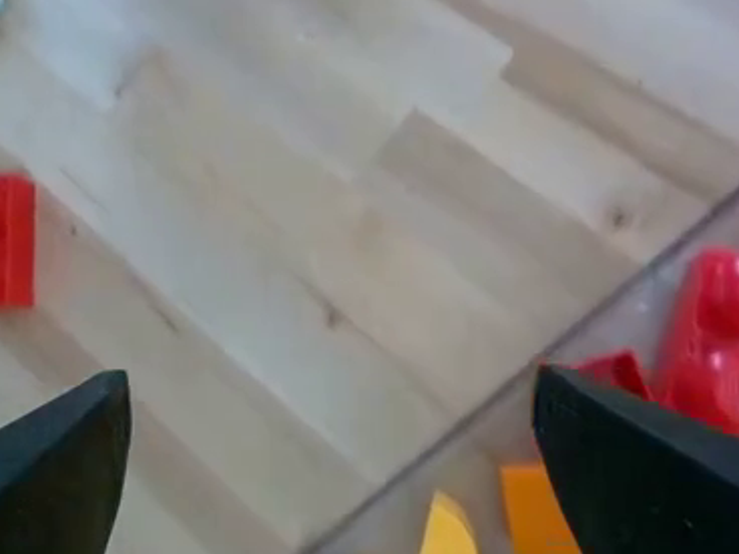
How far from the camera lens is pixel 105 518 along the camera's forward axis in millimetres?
88

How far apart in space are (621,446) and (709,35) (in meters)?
0.241

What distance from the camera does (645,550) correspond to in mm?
85

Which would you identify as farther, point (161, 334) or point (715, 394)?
point (161, 334)

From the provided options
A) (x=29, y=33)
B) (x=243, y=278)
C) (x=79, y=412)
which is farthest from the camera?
(x=29, y=33)

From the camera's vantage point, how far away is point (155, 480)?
0.918 ft

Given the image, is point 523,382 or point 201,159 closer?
point 523,382

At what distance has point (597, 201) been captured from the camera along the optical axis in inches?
10.69

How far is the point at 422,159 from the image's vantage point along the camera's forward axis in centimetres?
28.4

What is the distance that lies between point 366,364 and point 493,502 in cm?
7.3

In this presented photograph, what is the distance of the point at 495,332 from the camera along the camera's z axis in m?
0.270

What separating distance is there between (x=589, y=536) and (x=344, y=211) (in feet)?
0.671

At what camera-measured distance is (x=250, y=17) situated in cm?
30.5

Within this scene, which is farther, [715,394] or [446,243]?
[446,243]

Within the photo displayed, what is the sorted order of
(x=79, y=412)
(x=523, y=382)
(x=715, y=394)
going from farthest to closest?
(x=523, y=382), (x=715, y=394), (x=79, y=412)

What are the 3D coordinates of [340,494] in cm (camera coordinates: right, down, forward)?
(-1.2, 9.0, 26.9)

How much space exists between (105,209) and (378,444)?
16.7 cm

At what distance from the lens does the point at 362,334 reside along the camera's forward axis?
0.908 feet

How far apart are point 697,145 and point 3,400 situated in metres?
0.322

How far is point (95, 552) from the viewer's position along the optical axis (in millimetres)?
85

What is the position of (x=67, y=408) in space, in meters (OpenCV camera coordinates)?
(-0.041, 0.018, 0.084)

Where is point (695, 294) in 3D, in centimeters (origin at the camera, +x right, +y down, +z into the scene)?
(11.0, 0.6, 23.9)

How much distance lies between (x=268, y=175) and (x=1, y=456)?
0.233m
